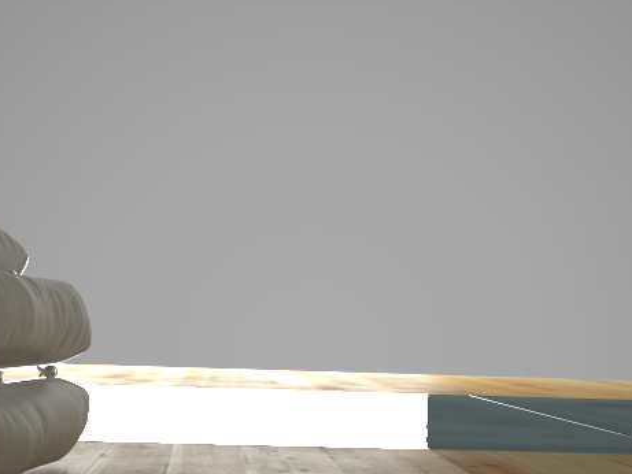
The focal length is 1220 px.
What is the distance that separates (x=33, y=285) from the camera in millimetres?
1688

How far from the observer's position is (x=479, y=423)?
3243mm

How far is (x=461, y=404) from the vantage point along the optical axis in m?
4.17

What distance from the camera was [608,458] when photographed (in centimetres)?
239

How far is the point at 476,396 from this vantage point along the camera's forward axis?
4803 millimetres

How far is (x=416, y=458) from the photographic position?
2.27m

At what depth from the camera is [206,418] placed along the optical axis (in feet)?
10.2

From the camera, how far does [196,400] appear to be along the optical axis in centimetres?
391

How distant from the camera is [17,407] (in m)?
1.58
